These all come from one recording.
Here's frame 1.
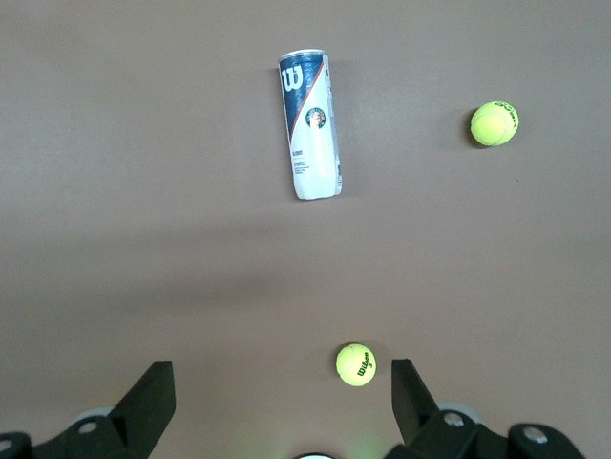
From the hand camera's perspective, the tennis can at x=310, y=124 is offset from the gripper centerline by 16.8 cm up.
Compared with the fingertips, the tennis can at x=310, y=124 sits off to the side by 1.9 cm to the right.
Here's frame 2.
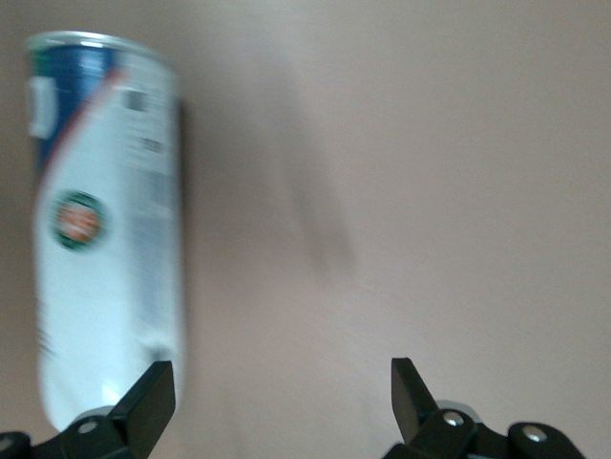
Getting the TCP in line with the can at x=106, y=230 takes 9.3 cm to the left and 5.7 cm up.
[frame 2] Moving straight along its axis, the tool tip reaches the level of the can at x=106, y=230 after 3.4 cm.
